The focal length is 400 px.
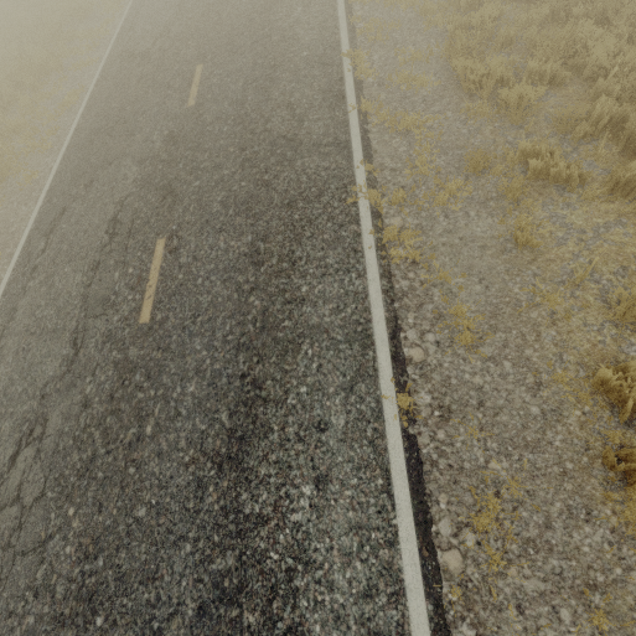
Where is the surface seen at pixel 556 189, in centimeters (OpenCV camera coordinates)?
(348, -188, 617)

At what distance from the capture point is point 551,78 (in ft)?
24.1

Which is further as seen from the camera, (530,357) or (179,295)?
(179,295)

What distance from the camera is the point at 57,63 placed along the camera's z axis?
12661 millimetres

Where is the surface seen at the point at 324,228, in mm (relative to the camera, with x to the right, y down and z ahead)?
(78, -1425, 6472)

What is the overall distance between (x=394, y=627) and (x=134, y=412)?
13.2ft

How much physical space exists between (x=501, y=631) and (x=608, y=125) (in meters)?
7.08

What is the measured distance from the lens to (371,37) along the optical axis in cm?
920

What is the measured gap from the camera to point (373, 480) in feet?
14.5

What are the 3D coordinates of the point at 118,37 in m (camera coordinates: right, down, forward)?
(-6.42, -8.94, 12.61)

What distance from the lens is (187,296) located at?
6.24m

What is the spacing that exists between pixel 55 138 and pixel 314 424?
11.1 m

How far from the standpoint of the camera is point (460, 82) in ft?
24.8

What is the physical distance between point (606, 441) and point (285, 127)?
732 cm

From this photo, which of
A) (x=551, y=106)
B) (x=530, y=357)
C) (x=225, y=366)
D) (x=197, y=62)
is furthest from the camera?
(x=197, y=62)

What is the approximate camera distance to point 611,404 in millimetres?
4525

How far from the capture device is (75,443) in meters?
5.31

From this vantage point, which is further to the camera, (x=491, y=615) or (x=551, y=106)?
(x=551, y=106)

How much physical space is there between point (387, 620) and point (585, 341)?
3.81 metres

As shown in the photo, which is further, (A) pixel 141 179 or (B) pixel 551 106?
(A) pixel 141 179

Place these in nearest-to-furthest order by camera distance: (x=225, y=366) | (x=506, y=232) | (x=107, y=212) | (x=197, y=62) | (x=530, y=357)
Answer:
(x=530, y=357), (x=225, y=366), (x=506, y=232), (x=107, y=212), (x=197, y=62)

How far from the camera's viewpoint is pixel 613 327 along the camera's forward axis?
4.95 meters

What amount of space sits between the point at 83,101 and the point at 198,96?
13.9 ft
